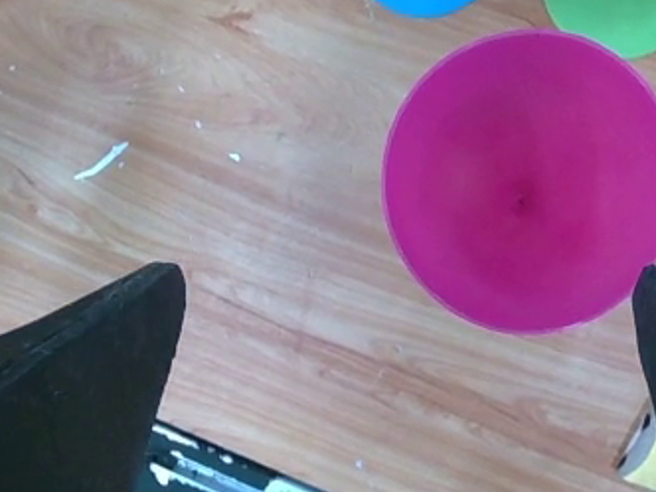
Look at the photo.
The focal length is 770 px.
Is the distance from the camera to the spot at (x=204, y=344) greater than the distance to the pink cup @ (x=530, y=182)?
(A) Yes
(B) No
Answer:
(A) Yes
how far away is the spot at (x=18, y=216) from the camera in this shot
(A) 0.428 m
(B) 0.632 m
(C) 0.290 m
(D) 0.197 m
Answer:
(A) 0.428 m
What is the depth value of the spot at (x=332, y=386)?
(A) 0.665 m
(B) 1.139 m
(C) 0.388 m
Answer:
(C) 0.388 m
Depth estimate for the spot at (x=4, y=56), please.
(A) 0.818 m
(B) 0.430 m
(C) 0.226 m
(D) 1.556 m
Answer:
(B) 0.430 m
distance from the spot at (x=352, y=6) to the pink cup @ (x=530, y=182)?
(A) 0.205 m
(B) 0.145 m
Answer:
(B) 0.145 m
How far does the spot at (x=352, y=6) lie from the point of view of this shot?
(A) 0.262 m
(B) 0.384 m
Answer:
(B) 0.384 m
